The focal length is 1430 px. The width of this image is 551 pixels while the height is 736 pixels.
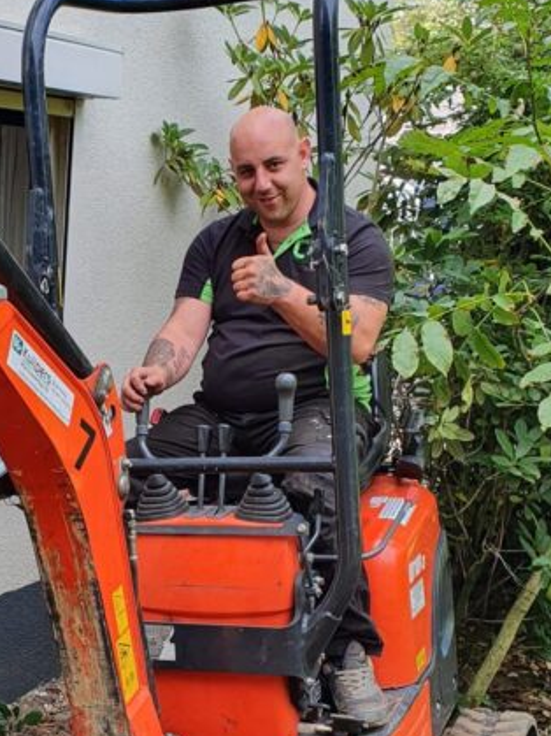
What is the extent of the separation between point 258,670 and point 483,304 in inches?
69.0

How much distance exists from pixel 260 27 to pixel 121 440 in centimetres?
515

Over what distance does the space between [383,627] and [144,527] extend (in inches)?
31.6

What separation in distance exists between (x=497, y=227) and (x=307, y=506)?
2770 millimetres

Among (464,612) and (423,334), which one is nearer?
(423,334)

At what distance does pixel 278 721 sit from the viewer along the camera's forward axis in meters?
3.60

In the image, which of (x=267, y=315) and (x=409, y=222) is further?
(x=409, y=222)

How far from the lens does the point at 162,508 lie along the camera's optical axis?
364 cm

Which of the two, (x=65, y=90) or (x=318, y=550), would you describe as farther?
(x=65, y=90)

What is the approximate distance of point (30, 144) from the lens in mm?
3591

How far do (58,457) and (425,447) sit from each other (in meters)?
2.82

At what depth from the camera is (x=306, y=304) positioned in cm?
377

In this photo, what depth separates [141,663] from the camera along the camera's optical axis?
10.9ft

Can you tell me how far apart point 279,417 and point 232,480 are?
36 centimetres

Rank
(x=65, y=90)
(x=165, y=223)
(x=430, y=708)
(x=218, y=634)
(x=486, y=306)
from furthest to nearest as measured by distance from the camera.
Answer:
(x=165, y=223)
(x=65, y=90)
(x=486, y=306)
(x=430, y=708)
(x=218, y=634)

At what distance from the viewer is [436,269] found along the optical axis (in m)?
5.93

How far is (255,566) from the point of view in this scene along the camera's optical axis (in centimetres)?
353

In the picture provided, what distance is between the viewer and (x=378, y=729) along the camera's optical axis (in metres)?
3.70

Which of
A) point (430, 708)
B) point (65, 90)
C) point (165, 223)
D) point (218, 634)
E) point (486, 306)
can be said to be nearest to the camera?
point (218, 634)

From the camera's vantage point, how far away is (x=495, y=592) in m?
6.55

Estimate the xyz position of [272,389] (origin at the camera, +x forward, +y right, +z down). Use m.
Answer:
(4.21, -0.01, 0.06)

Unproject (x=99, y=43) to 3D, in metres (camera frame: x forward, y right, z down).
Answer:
(6.52, -0.80, -1.46)

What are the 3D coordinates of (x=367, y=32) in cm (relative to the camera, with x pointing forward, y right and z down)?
(721, 44, -164)
